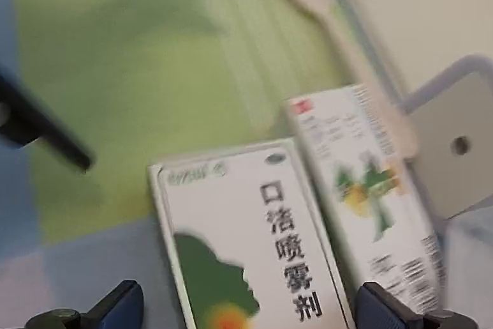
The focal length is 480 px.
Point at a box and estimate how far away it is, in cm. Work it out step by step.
Pixel: (261, 294)
Endpoints: (184, 315), (338, 273)
Size in the image = √((338 − 184)² + (315 − 273)²) = 160 px
Actual size ≈ 5.2 cm
Depth = focal length × actual size / size in the image = 480 × 5.2 / 160 = 15.6 cm
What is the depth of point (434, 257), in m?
0.170
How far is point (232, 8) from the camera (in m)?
0.226
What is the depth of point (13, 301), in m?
0.157
